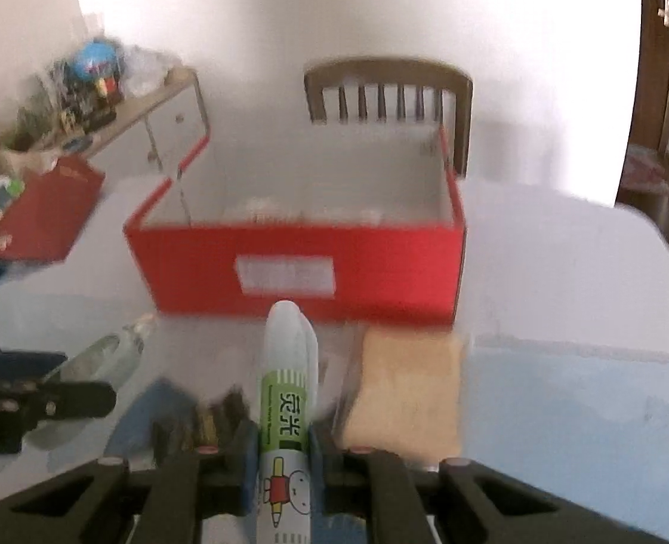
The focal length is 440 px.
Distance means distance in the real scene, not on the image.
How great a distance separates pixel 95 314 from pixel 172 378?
5.91 inches

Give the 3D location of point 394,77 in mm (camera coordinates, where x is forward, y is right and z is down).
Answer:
(1096, 168, -518)

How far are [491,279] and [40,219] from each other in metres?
0.601

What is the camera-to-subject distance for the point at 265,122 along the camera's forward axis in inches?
50.53

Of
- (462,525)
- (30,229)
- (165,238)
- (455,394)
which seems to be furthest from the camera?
(30,229)

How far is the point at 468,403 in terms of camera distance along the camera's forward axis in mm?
312

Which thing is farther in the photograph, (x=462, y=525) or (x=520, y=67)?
(x=520, y=67)

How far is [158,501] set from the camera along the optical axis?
0.065 m

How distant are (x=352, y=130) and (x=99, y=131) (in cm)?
71.6

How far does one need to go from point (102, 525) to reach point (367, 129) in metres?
0.468

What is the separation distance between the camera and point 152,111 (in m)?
1.005

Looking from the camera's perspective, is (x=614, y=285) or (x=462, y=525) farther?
(x=614, y=285)

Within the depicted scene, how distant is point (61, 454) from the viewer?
29.1cm

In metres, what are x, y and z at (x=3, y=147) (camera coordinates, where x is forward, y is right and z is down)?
(0.777, -0.735, -0.314)

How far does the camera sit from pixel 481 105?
113.0cm

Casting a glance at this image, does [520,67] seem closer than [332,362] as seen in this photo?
No

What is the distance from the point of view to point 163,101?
3.434ft

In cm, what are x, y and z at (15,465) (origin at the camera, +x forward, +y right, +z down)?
(28.1, -27.1, 16.0)

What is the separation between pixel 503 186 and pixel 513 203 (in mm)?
43

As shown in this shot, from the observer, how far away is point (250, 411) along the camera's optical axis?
322 millimetres

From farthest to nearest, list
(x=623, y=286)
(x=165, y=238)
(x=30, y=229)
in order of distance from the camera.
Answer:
1. (x=30, y=229)
2. (x=623, y=286)
3. (x=165, y=238)

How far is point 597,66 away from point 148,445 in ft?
4.235

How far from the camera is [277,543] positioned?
0.108m
